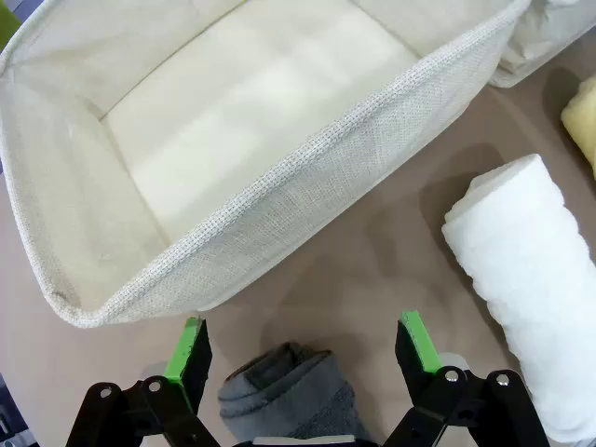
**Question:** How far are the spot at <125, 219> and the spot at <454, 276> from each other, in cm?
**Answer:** 24.1 cm

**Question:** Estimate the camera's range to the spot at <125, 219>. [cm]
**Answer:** 21.8 cm

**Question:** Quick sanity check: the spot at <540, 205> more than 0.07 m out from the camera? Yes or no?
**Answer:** yes

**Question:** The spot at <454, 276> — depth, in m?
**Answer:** 0.227 m

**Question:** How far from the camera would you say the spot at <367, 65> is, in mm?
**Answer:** 247 mm

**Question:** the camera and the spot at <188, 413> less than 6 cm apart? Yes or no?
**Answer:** no

